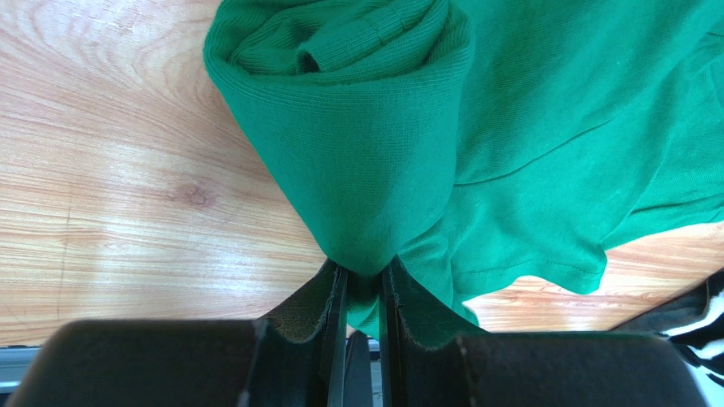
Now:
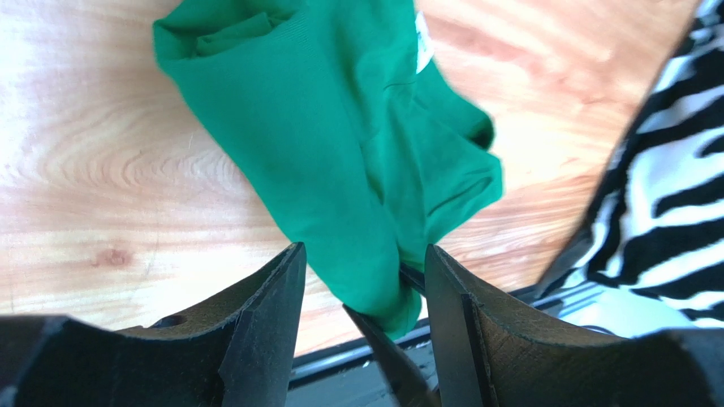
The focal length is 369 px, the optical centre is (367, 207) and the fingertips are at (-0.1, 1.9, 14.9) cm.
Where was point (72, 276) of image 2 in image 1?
[142, 203]
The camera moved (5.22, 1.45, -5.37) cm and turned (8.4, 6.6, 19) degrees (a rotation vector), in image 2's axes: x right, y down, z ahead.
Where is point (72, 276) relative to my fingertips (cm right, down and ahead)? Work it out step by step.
Same point in image 1: (142, 203)
Lens distortion: small
With the camera's turn undone = (142, 203) rotated by (-8.4, -6.6, -19) degrees = (95, 348)
Shift in y = 348 - 276 = 72 px
Pixels from centre = 348 - 207 = 141 px
Depth = (focal length · move down - pixels from centre · move ahead) / shift = (369 · 1.45 - 141 · (-5.37)) / 72 = (535.05 - (-757.17)) / 72 = 1292.22 / 72 = 17.9 cm
Right of the camera ≈ -14.5 cm
Down from the camera ≈ 3.4 cm
From the fingertips = (right, down, depth) - fingertips = (-14.5, 3.4, 17.9) - (-0.1, 1.9, 14.9) = (-14.4, 1.5, 3.0) cm
Is that point where the fingertips would close? no
